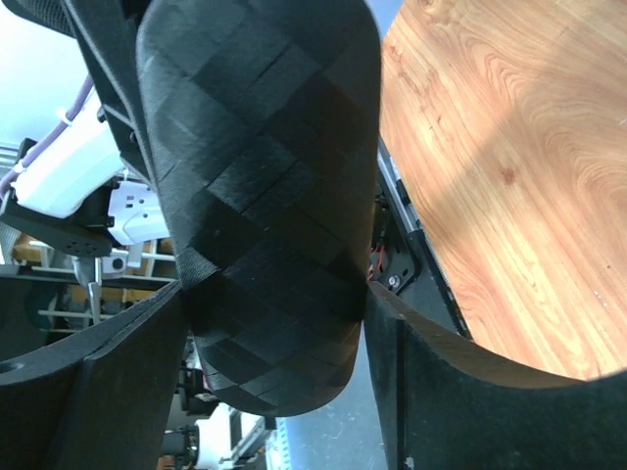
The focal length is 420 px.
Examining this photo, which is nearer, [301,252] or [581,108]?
[301,252]

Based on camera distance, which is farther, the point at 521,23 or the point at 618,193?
the point at 521,23

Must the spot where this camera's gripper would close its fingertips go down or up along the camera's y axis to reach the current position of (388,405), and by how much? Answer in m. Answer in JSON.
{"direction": "down", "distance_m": 0.025}

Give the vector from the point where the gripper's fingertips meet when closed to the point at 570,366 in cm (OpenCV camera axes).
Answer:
(20.0, 7.7, 16.5)

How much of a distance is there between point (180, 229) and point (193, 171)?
0.020m

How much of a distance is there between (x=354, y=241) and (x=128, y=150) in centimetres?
11.5

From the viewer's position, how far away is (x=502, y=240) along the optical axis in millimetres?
384

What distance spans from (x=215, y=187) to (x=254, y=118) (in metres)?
0.020

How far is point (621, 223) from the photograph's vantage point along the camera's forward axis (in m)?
0.295

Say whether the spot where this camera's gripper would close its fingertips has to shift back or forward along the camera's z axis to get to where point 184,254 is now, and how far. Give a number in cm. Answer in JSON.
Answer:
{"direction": "back", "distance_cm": 2.8}

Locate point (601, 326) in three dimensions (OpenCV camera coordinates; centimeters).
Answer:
(19.7, 6.3, 29.8)

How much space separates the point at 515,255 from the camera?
36.9 centimetres

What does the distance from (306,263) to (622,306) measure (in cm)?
27.0

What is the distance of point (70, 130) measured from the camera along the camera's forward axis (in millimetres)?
340

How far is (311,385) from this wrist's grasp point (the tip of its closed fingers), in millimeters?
37

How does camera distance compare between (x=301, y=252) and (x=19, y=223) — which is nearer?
(x=301, y=252)

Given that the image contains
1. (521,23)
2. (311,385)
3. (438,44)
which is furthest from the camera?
(438,44)

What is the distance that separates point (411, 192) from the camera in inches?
20.34

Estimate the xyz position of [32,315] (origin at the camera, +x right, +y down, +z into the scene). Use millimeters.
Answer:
(-2915, 840, 4200)

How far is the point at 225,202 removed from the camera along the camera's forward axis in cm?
10.7

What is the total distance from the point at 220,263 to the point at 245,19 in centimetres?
6.3

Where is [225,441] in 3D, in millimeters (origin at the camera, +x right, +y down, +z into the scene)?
(-207, 486, 982)

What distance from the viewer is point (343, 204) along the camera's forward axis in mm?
115

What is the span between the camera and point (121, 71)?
132 mm

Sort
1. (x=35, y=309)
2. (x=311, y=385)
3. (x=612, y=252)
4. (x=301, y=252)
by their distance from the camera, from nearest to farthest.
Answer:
(x=301, y=252) → (x=311, y=385) → (x=612, y=252) → (x=35, y=309)

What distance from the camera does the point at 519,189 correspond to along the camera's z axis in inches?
14.76

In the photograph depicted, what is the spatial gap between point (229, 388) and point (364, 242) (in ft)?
0.237
